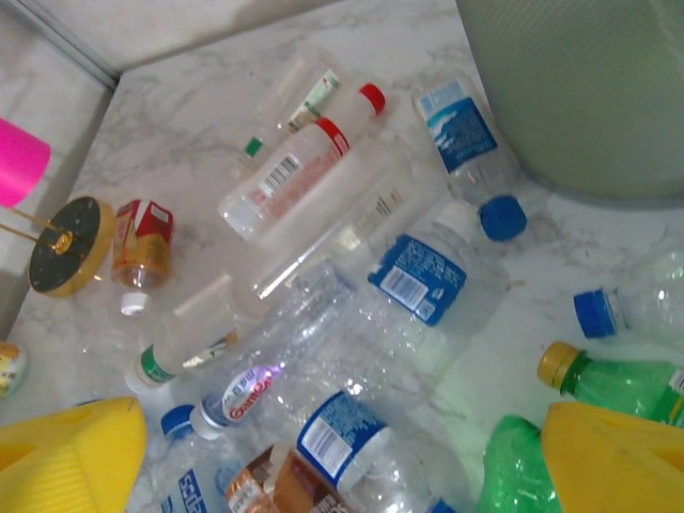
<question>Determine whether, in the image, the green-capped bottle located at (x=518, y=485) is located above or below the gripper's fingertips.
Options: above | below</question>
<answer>below</answer>
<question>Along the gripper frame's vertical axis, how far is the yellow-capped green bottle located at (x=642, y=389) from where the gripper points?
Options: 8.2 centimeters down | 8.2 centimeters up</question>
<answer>8.2 centimeters down</answer>
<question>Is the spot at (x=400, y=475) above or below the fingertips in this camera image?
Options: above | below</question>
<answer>below</answer>
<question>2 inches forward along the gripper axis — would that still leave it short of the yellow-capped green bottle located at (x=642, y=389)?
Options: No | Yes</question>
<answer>Yes</answer>
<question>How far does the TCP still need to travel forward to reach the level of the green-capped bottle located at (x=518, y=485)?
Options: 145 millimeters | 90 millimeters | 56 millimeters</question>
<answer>90 millimeters</answer>
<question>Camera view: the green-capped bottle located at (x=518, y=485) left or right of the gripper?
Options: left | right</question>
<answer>right</answer>
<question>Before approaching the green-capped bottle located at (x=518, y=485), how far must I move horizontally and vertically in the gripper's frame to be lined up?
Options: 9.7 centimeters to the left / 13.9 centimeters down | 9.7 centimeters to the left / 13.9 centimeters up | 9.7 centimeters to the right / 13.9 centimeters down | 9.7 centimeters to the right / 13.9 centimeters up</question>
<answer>9.7 centimeters to the right / 13.9 centimeters down</answer>
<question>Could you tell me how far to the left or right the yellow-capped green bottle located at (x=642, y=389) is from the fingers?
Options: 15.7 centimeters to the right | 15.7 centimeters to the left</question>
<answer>15.7 centimeters to the right</answer>
